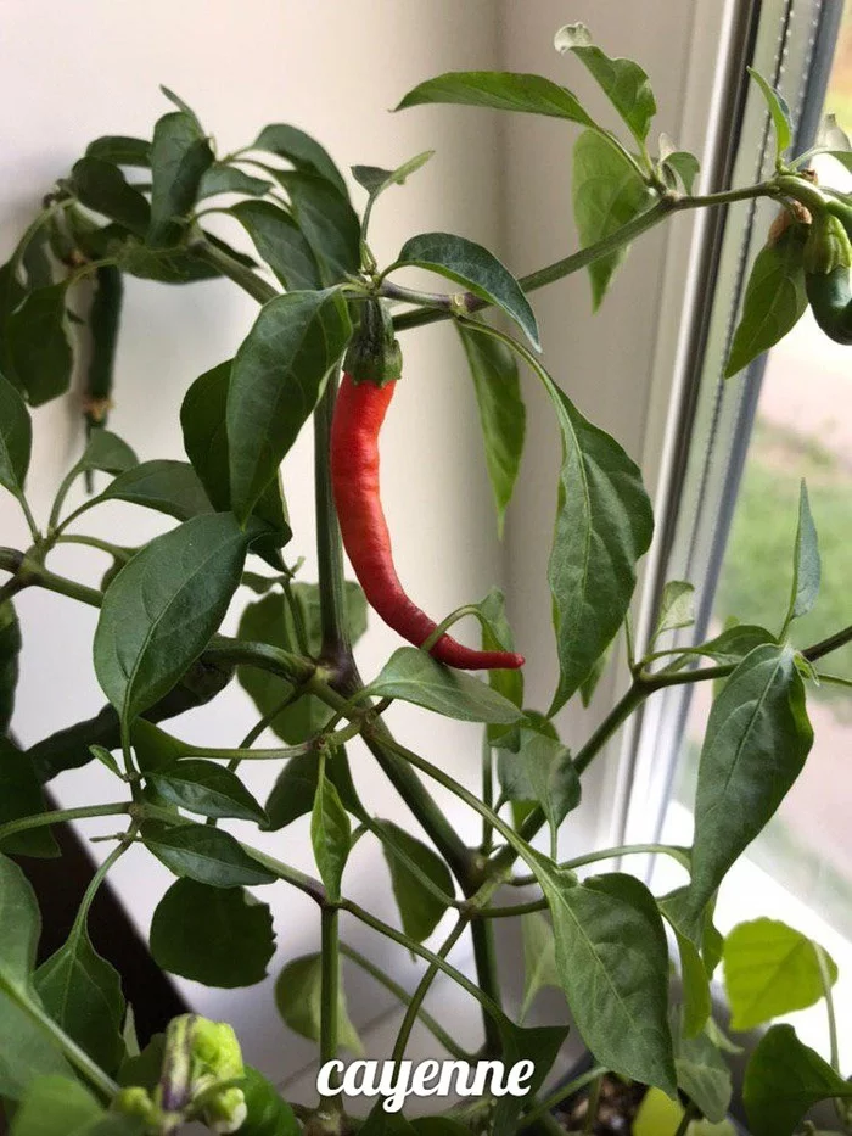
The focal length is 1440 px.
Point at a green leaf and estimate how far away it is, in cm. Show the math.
Position in the image: (592, 543)
Edge pixels: (558, 709), (597, 426)
Apparent size = sqrt((597 - 558)**2 + (709 - 426)**2) = 286 px
Real size ~ 6.8 cm
Distance = focal length * real size / apparent size = 1440 * 6.8 / 286 = 34.2 cm
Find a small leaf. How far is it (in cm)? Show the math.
Position in the image: (279, 384)
Edge pixels: (233, 505), (315, 294)
Apparent size = sqrt((315 - 233)**2 + (505 - 294)**2) = 226 px
Real size ~ 4.9 cm
Distance = focal length * real size / apparent size = 1440 * 4.9 / 226 = 31.2 cm
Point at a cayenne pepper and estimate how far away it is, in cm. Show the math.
Position in the image: (364, 493)
Edge pixels: (368, 303), (433, 658)
Apparent size = sqrt((433 - 368)**2 + (658 - 303)**2) = 361 px
Real size ~ 9.5 cm
Distance = focal length * real size / apparent size = 1440 * 9.5 / 361 = 37.9 cm
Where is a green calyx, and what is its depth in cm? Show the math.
Position in the image: (374, 347)
Edge pixels: (374, 385), (375, 298)
Apparent size = sqrt((375 - 374)**2 + (385 - 298)**2) = 87 px
Real size ~ 2.2 cm
Distance = focal length * real size / apparent size = 1440 * 2.2 / 87 = 36.4 cm
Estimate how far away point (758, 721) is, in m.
0.350
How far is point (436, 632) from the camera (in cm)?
38.6
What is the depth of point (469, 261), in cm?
33.9
